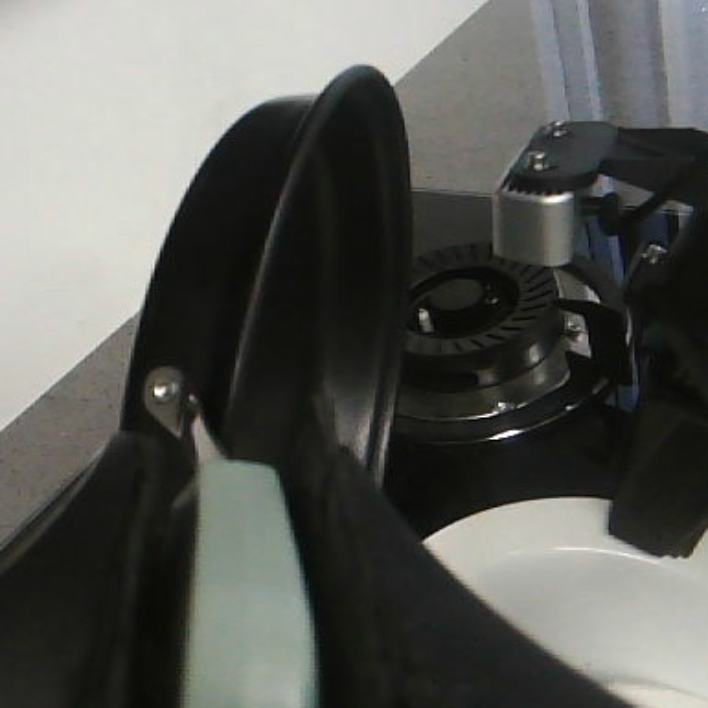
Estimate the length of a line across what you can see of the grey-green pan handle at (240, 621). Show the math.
Real size ≈ 1.1 cm
Edges: (190, 618), (313, 627)
Size in pixels = √((313 - 190)² + (627 - 618)²) = 123 px
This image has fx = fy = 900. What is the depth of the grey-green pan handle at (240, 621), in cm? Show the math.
Depth = focal length × real size / size in pixels = 900 × 1.1 / 123 = 8.0 cm
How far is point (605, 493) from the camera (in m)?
0.419
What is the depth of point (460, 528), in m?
0.353
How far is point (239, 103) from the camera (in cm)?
75.6
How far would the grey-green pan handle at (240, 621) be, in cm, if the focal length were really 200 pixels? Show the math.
Depth = focal length × real size / size in pixels = 200 × 1.1 / 123 = 1.8 cm
